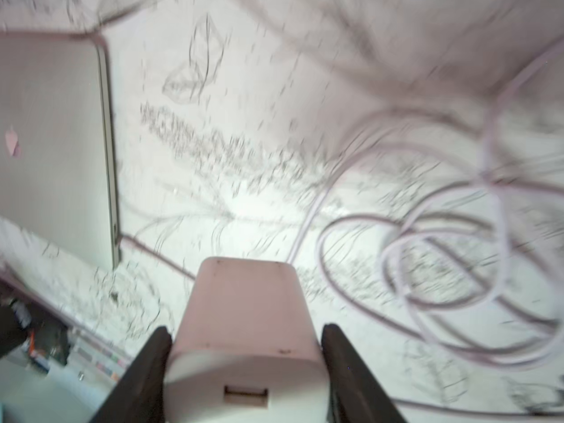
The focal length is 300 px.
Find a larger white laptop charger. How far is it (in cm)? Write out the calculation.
Pixel: (246, 377)
Endpoints: (172, 345), (321, 354)
Size in pixels = √((321 - 172)² + (354 - 345)²) = 149 px
Real size ≈ 4.0 cm
Depth = focal length · real size / size in pixels = 300 · 4.0 / 149 = 8.1 cm
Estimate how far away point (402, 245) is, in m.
0.186
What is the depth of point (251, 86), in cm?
20.8
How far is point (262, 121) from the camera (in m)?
0.210
